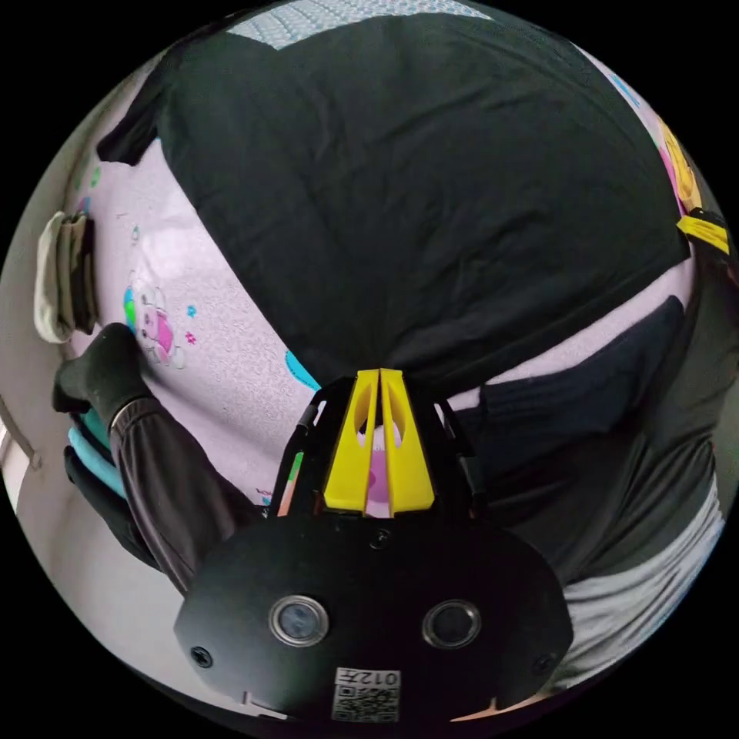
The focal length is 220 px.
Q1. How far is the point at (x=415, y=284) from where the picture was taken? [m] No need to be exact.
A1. 0.20 metres.

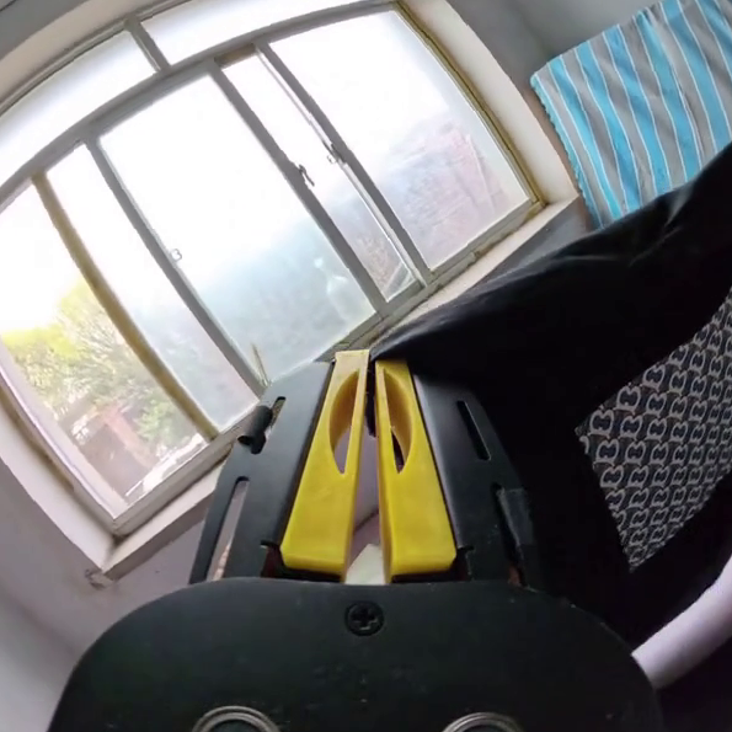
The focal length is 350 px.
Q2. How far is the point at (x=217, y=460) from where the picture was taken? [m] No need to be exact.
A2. 1.23 metres.

